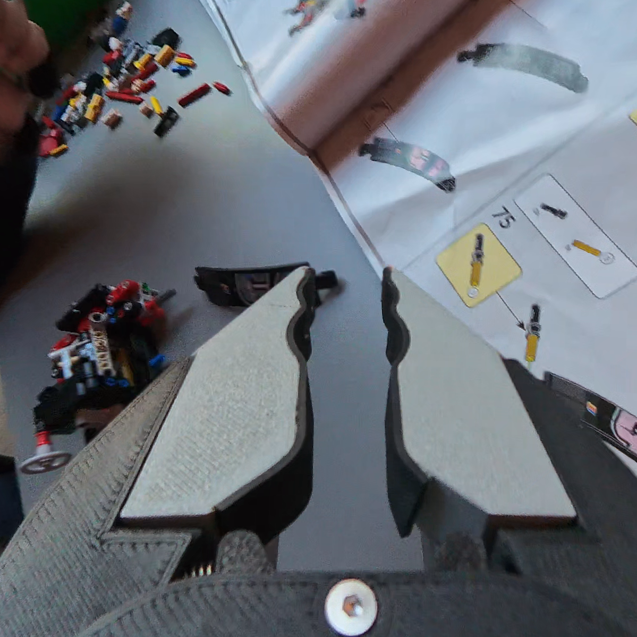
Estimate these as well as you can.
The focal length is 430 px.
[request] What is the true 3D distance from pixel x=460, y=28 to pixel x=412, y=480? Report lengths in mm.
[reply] 233 mm
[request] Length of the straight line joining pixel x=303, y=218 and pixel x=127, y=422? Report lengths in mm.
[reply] 187 mm
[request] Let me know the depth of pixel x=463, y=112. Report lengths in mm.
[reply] 200 mm
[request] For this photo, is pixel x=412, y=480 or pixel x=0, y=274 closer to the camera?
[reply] Pixel x=412, y=480
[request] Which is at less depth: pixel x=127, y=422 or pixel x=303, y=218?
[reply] Pixel x=127, y=422
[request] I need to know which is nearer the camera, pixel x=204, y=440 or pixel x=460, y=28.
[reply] Pixel x=204, y=440
